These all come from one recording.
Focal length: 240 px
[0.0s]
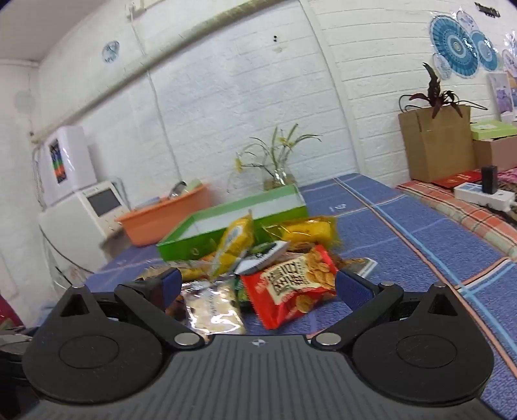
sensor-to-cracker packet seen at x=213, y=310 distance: 25.1 cm.
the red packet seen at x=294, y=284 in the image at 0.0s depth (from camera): 24.3 cm.
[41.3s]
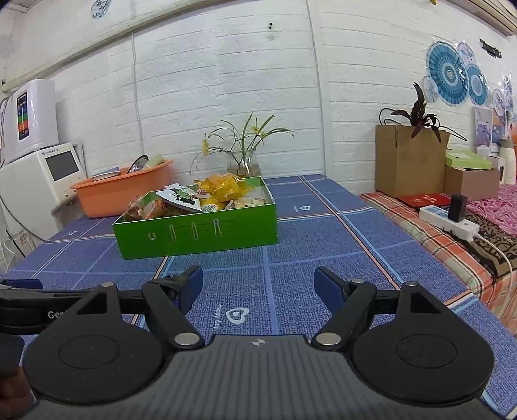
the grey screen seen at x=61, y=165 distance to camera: 66.5 cm.
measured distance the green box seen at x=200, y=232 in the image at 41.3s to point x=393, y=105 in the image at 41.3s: 86.7 cm.
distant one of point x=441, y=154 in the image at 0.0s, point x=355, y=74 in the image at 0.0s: Point x=355, y=74 in the image at 0.0s.
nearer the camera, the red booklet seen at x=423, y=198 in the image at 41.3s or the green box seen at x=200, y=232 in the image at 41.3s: The green box.
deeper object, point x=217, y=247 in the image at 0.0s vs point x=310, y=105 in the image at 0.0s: Point x=310, y=105 in the image at 0.0s.
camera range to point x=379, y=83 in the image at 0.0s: 73.1 cm.
